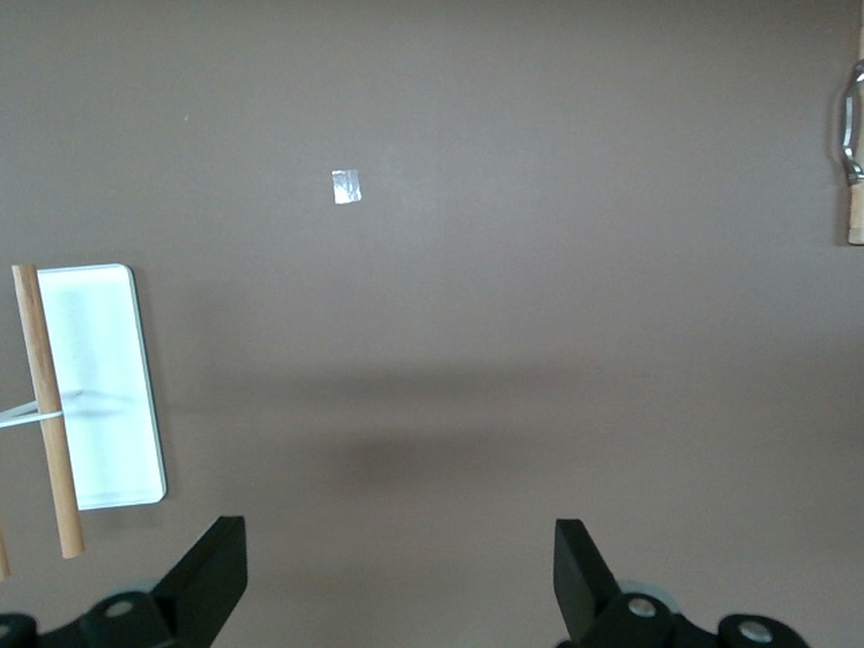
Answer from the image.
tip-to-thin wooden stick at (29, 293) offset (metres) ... left by 0.305, then up by 0.069, then forward by 0.242
